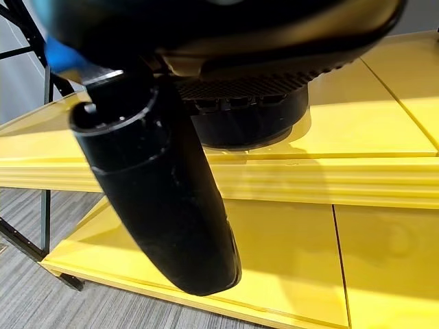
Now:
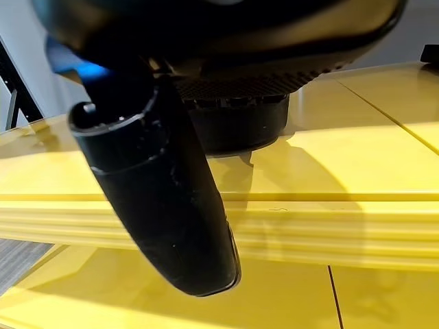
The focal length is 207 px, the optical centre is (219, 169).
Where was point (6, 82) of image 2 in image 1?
[39, 57]
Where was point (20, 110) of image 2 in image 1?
[54, 84]
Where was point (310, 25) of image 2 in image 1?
on the gripper
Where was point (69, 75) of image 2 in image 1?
on the gripper
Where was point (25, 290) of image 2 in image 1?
[76, 242]
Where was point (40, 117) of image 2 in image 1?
[72, 91]
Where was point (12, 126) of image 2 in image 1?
[49, 100]
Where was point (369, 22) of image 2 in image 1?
on the gripper
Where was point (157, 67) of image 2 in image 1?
on the gripper
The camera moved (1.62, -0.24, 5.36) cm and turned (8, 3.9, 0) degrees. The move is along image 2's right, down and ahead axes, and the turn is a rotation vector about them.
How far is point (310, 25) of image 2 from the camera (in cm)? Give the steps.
Same point in image 1: it moves with the camera, so can't triangulate
Depth by eye ≈ 4.8 cm
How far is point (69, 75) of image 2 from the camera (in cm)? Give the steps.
Same point in image 1: it moves with the camera, so can't triangulate
Depth by eye ≈ 5.6 cm
